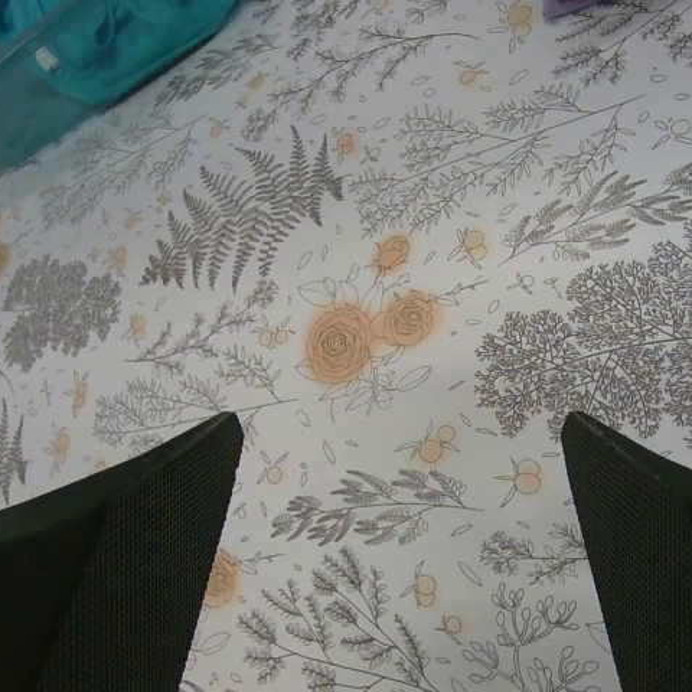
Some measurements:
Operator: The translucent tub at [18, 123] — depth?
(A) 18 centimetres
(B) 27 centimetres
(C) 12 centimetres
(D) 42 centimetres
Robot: D
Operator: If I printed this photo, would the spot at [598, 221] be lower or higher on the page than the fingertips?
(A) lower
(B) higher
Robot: B
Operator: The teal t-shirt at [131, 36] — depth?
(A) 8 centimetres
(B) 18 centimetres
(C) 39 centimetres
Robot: C
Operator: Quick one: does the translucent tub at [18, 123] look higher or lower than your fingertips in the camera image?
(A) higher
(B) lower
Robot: A
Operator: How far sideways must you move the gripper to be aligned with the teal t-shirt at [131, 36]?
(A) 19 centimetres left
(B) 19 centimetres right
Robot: A
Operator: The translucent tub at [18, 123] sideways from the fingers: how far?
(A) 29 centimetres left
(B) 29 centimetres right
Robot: A
